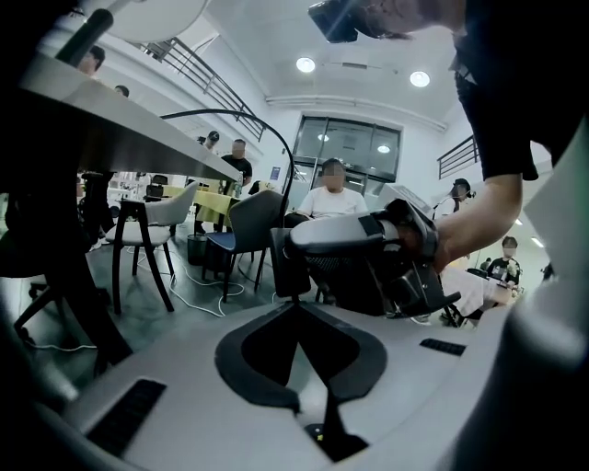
**How far is pixel column 364, row 198 to the flat black switch box @ column 289, row 262 (m)? Roughly is fine.**
approximately 4.4 m

**How far is pixel column 249, row 129 to pixel column 244, row 135 (m)? Roughly is fine.**
approximately 0.6 m

**How far is pixel column 349, row 236 to pixel column 361, row 179 (m)? Roughly is fine.**
approximately 4.5 m

**How far is pixel column 363, row 145 to pixel column 214, row 240 (m)? Roughly is fine.**
approximately 4.9 m

**Is pixel column 214, row 240 or is the flat black switch box @ column 289, row 262 the farther one from the camera?**
pixel column 214, row 240

